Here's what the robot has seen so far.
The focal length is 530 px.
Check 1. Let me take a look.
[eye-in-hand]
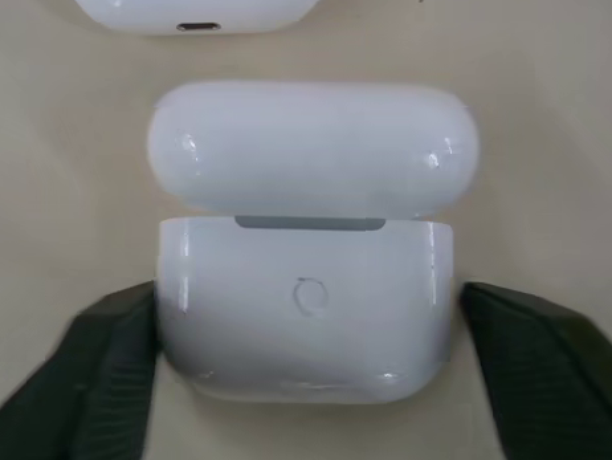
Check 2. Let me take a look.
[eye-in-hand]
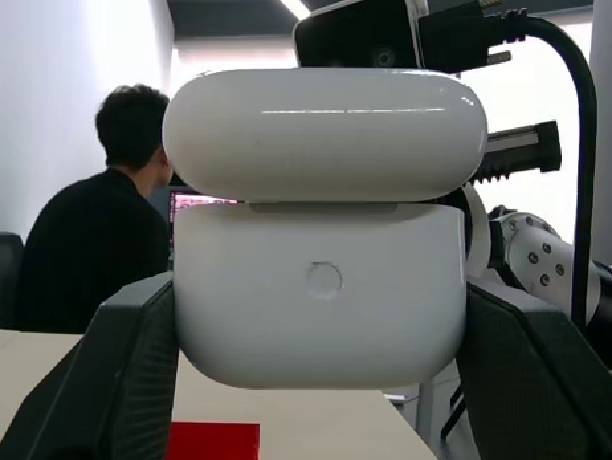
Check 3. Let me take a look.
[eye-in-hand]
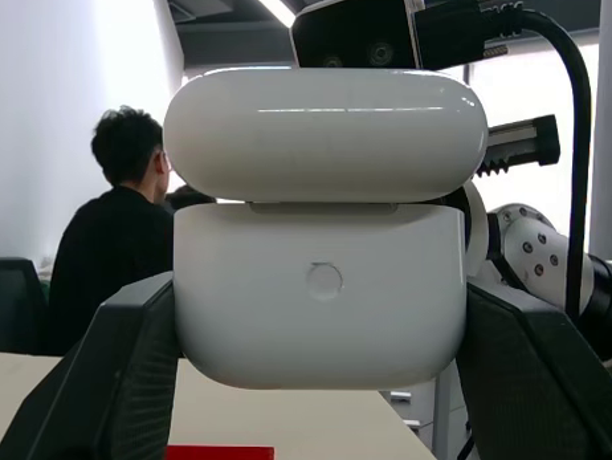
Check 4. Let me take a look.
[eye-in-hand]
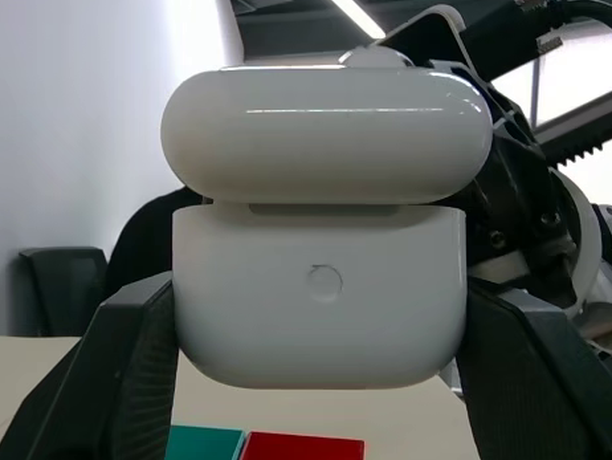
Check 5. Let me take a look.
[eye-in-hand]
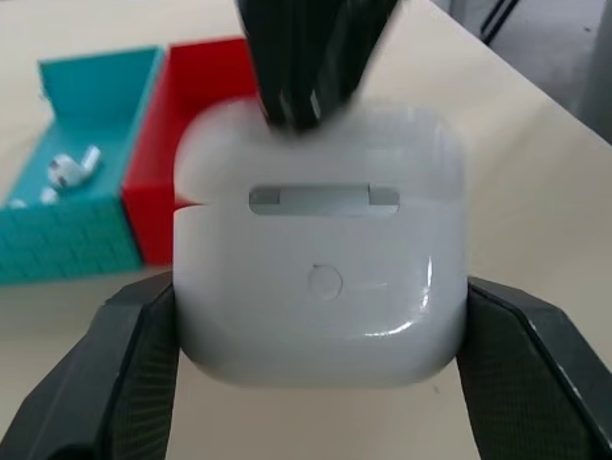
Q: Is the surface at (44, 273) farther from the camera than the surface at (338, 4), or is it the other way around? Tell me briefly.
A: It would be the surface at (44, 273).
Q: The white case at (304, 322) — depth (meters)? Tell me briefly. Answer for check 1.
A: The white case at (304, 322) sits about 0.085 meters away.
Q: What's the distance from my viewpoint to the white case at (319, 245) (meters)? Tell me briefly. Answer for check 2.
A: I'd estimate 0.087 meters.
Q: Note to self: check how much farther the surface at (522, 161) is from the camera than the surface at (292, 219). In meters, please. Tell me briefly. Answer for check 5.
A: The surface at (522, 161) sits 0.192 meters further back.
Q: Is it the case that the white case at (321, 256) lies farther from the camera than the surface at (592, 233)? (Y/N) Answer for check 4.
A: N
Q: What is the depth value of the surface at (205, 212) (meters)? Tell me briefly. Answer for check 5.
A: It's 0.090 meters away.
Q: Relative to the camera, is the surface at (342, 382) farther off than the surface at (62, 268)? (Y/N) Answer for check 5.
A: N
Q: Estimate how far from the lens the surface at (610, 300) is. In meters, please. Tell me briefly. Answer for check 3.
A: It's 0.270 meters away.
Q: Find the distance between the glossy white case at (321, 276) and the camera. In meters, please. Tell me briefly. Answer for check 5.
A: The depth is 0.087 meters.
